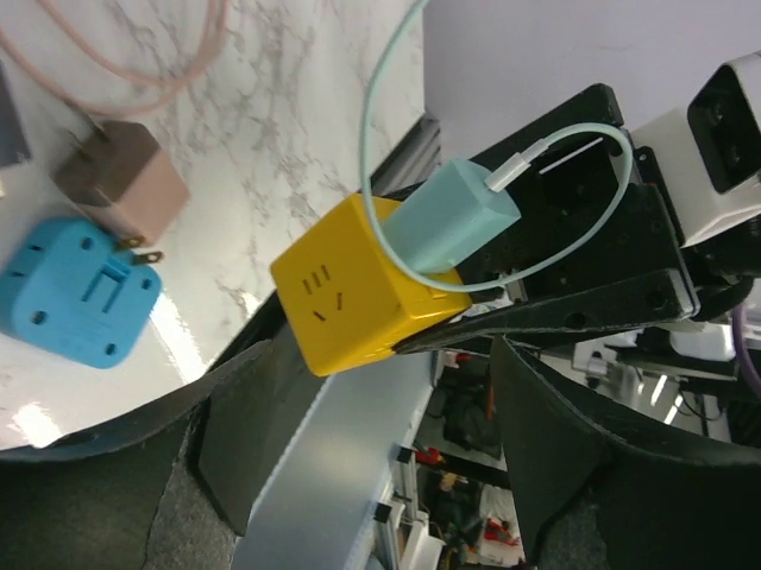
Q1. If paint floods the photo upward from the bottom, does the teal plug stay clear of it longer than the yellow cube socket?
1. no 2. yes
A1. 2

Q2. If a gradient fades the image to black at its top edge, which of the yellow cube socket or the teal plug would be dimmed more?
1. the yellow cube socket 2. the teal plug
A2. 2

